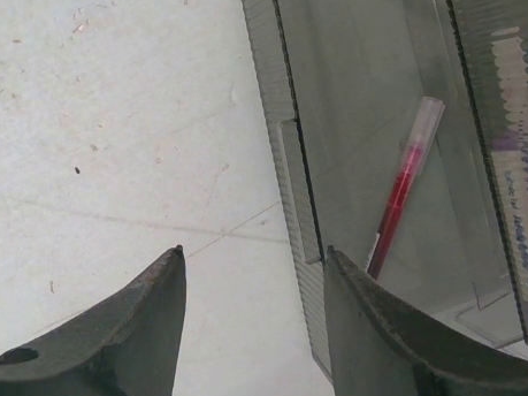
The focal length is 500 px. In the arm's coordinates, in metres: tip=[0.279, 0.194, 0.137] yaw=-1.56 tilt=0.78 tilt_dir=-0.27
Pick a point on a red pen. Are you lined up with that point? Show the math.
Red pen: at (433, 106)
Spot straight below the gripper: (193, 198)
Offset right in the image: about 0.137 m
Offset up in the image: about 0.051 m
Image right, in the arm's axes = (cos(yaw), sin(yaw)) = (cos(-1.56), sin(-1.56)) = (0.011, -1.000)
Image up, in the arm's axes = (-sin(yaw), cos(yaw)) = (1.000, 0.011)
Move = offset right * image right + offset up * image up = 0.137 * (0.011, -1.000) + 0.051 * (1.000, 0.011) = (0.053, -0.136) m
Goal = tip + move = (0.279, 0.194) + (0.053, -0.136) = (0.332, 0.058) m
Length of the move = sqrt(0.053^2 + (-0.136)^2) = 0.146 m
Lined up (within 0.02 m)? 0.146 >= 0.02, so no
